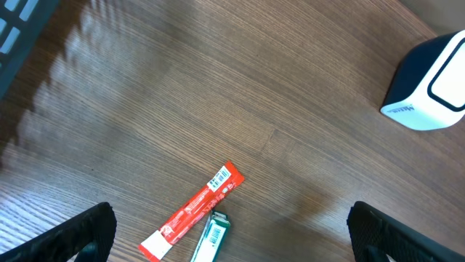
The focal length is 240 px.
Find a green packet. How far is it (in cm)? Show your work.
Position in the image: (216, 225)
Edge pixels: (201, 235), (221, 243)
Size in pixels = √((221 - 201)² + (243 - 235)²) = 22 px
Real size ≈ 2.6 cm
Distance from the camera = focal length × real size / size in pixels = 240 × 2.6 / 22 = 28.4 cm
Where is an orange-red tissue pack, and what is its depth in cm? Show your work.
Position in the image: (155, 246)
Edge pixels: (184, 204), (198, 220)
Size in pixels = √((198 - 184)² + (220 - 204)²) = 21 px
Real size ≈ 2.7 cm
Distance from the camera = focal length × real size / size in pixels = 240 × 2.7 / 21 = 30.9 cm
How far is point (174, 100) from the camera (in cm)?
30.5
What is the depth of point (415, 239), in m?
0.065
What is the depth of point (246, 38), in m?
0.327
